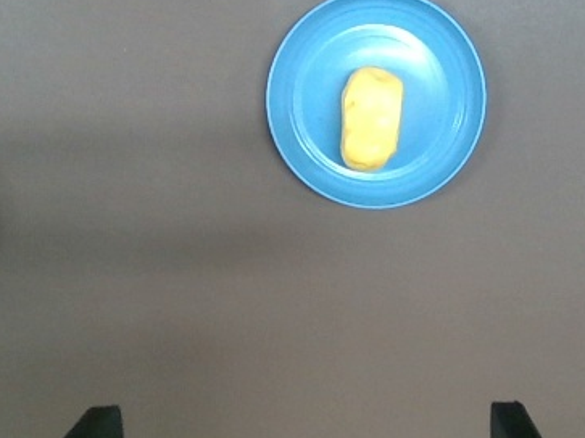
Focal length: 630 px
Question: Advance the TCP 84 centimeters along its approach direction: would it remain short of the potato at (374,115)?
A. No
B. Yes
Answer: A

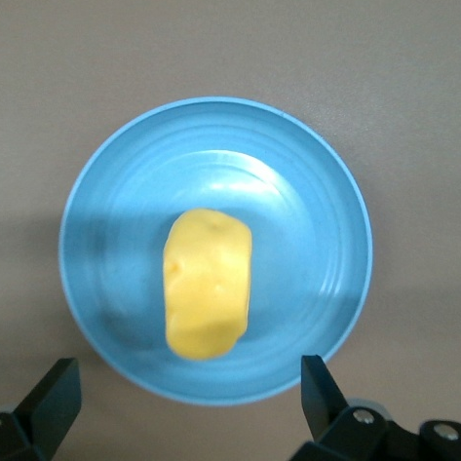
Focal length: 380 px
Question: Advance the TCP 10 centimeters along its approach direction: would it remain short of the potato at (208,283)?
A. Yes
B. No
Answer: B

